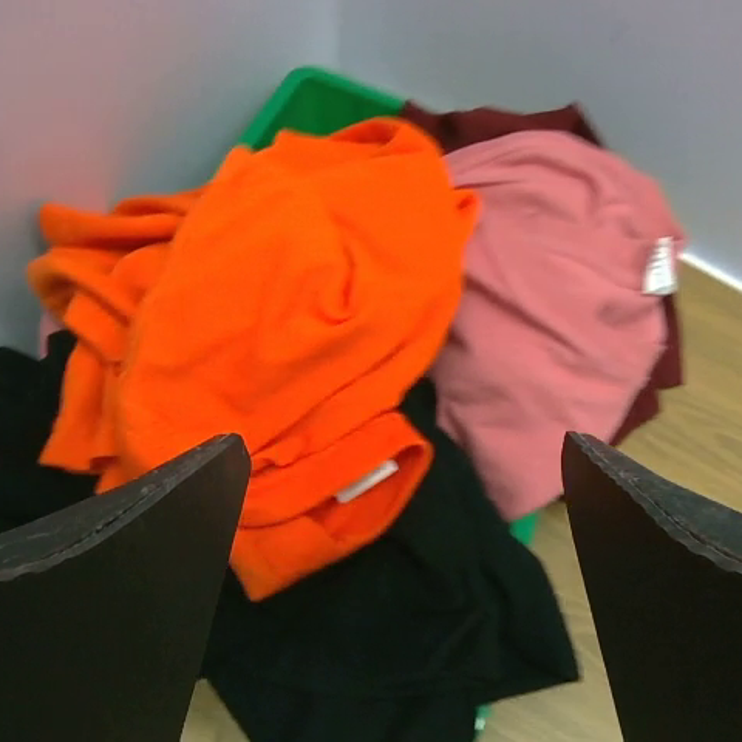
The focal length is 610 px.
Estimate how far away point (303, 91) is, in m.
0.425
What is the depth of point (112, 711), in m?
0.088
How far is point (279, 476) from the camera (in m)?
0.230
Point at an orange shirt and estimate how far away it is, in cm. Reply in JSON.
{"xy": [271, 305], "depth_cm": 23.2}
